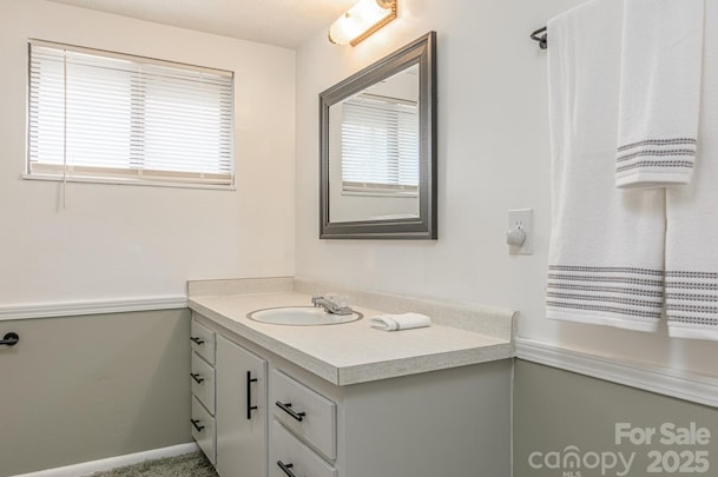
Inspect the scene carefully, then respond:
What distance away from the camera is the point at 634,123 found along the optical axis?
0.95 meters

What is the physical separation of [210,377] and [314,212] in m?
0.95

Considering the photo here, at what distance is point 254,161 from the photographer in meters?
2.63

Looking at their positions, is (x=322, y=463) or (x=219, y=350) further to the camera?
(x=219, y=350)

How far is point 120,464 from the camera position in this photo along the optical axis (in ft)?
7.53

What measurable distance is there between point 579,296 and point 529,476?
61 cm

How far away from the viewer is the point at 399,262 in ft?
6.17

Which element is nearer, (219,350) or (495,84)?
(495,84)

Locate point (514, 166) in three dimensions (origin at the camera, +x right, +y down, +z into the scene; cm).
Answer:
(44, -21, 139)

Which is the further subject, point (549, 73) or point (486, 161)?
point (486, 161)

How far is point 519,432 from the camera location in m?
1.38

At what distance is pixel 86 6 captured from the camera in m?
2.22

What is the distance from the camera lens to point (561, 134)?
1156 millimetres

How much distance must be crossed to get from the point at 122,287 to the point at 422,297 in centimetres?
148

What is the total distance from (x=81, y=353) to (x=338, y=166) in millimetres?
1471

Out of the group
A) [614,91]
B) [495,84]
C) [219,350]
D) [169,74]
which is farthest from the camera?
[169,74]

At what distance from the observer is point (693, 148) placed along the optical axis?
0.87m

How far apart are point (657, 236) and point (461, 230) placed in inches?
26.8

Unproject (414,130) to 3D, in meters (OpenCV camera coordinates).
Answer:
(0.20, -0.39, 1.75)

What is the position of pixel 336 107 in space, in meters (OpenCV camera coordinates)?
(-0.11, -0.62, 2.30)

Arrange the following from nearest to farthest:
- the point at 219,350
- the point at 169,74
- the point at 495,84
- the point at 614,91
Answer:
the point at 614,91
the point at 495,84
the point at 219,350
the point at 169,74

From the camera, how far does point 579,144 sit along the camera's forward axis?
3.60 ft

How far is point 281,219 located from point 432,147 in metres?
1.26
